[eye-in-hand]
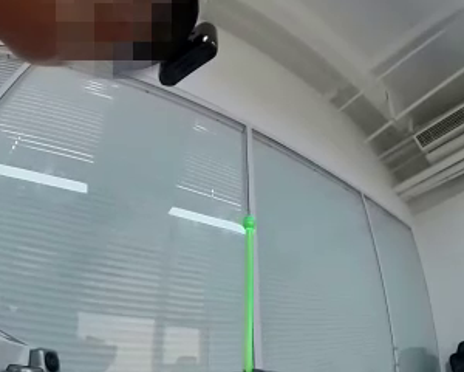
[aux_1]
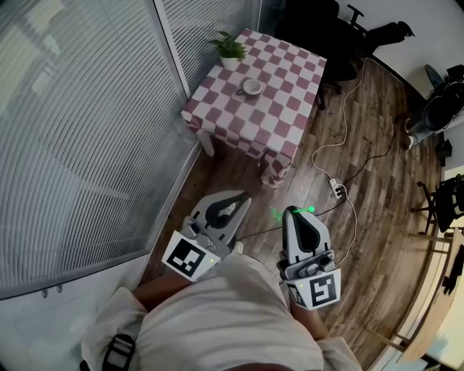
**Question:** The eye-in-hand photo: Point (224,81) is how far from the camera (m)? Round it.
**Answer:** 1.5 metres

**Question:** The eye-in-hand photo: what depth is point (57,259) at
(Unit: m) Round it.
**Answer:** 0.6 metres

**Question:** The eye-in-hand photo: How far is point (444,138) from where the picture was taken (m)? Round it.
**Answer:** 1.8 metres

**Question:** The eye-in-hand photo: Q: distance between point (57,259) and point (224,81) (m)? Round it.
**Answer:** 1.4 metres

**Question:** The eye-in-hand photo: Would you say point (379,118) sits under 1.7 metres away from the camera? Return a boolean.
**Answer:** False

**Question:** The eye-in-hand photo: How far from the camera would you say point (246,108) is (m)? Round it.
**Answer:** 1.5 metres

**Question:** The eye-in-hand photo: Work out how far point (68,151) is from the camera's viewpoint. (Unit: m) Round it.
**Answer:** 0.8 metres

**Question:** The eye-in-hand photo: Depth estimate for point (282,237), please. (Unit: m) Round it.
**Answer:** 1.0 metres

